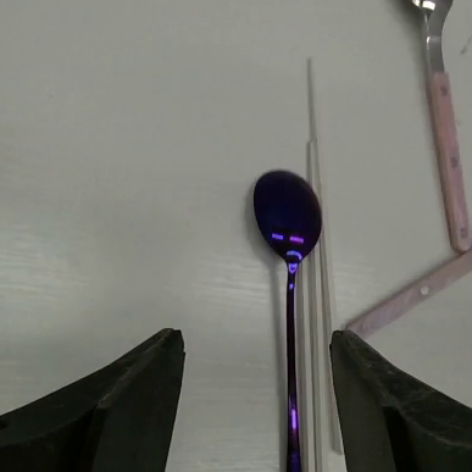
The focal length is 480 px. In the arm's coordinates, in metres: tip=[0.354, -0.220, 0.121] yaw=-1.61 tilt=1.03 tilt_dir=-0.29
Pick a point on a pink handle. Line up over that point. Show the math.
Pink handle: at (444, 123)
Going straight down, the gripper lands at: (187, 335)
Gap right in the picture ≈ 0.157 m
Gap up in the picture ≈ 0.130 m
Picture right, in the arm's axes = (cos(yaw), sin(yaw)) = (cos(-1.61), sin(-1.61)) = (-0.039, -0.999)
Picture up, in the arm's axes = (-sin(yaw), cos(yaw)) = (0.999, -0.039)
Move = gap right × picture right + gap up × picture up = 0.157 × (-0.039, -0.999) + 0.130 × (0.999, -0.039) = (0.124, -0.162) m
New position = tip + move = (0.354, -0.220) + (0.124, -0.162) = (0.478, -0.382) m
Length of the move = √(0.124² + (-0.162)²) = 0.204 m
Lined up to begin with (within 0.02 m)? 0.204 ≥ 0.02, so no
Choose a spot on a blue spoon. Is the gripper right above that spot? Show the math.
Blue spoon: at (287, 209)
Going straight down, the gripper lands at: (187, 335)
Gap right in the picture ≈ 0.049 m
Gap up in the picture ≈ 0.067 m
Picture right, in the arm's axes = (cos(yaw), sin(yaw)) = (cos(-1.61), sin(-1.61)) = (-0.039, -0.999)
Picture up, in the arm's axes = (-sin(yaw), cos(yaw)) = (0.999, -0.039)
Move = gap right × picture right + gap up × picture up = 0.049 × (-0.039, -0.999) + 0.067 × (0.999, -0.039) = (0.065, -0.052) m
New position = tip + move = (0.354, -0.220) + (0.065, -0.052) = (0.419, -0.272) m
Length of the move = √(0.065² + (-0.052)²) = 0.083 m
Lined up (within 0.02 m)? 0.083 ≥ 0.02, so no
